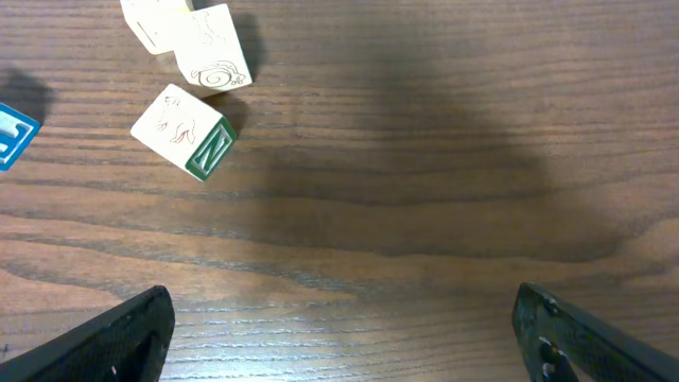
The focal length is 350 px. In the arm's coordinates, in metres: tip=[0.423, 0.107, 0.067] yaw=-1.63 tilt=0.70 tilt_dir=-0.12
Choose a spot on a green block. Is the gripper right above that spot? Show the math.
Green block: pixel (213, 149)
Going straight down, the gripper lands at: (329, 303)
Gap right in the image ~ -0.057 m
Gap up in the image ~ 0.072 m
Image right, in the arm's axes = (cos(yaw), sin(yaw)) = (cos(-1.63), sin(-1.63)) = (-0.059, -0.998)
Image up, in the arm's axes = (-sin(yaw), cos(yaw)) = (0.998, -0.059)
Move = gap right * image right + gap up * image up = -0.057 * (-0.059, -0.998) + 0.072 * (0.998, -0.059) = (0.075, 0.053) m
Target = tip + move = (0.423, 0.107) + (0.075, 0.053) = (0.498, 0.160) m
Length of the move = sqrt(0.075**2 + 0.053**2) = 0.092 m
Lined up (within 0.02 m)? 0.092 >= 0.02, so no
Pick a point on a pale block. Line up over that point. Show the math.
Pale block: pixel (208, 52)
Going straight down, the gripper lands at: (329, 303)
Gap right in the image ~ -0.060 m
Gap up in the image ~ 0.114 m
Image right, in the arm's axes = (cos(yaw), sin(yaw)) = (cos(-1.63), sin(-1.63)) = (-0.059, -0.998)
Image up, in the arm's axes = (-sin(yaw), cos(yaw)) = (0.998, -0.059)
Move = gap right * image right + gap up * image up = -0.060 * (-0.059, -0.998) + 0.114 * (0.998, -0.059) = (0.117, 0.053) m
Target = tip + move = (0.423, 0.107) + (0.117, 0.053) = (0.540, 0.160) m
Length of the move = sqrt(0.117**2 + 0.053**2) = 0.128 m
Lined up before moving (within 0.02 m)? 0.128 >= 0.02, so no
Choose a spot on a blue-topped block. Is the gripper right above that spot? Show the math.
Blue-topped block: pixel (19, 127)
Going straight down, the gripper lands at: (329, 303)
Gap right in the image ~ -0.155 m
Gap up in the image ~ 0.082 m
Image right, in the arm's axes = (cos(yaw), sin(yaw)) = (cos(-1.63), sin(-1.63)) = (-0.059, -0.998)
Image up, in the arm's axes = (-sin(yaw), cos(yaw)) = (0.998, -0.059)
Move = gap right * image right + gap up * image up = -0.155 * (-0.059, -0.998) + 0.082 * (0.998, -0.059) = (0.091, 0.150) m
Target = tip + move = (0.423, 0.107) + (0.091, 0.150) = (0.514, 0.257) m
Length of the move = sqrt(0.091**2 + 0.150**2) = 0.175 m
Lined up (within 0.02 m)? 0.175 >= 0.02, so no
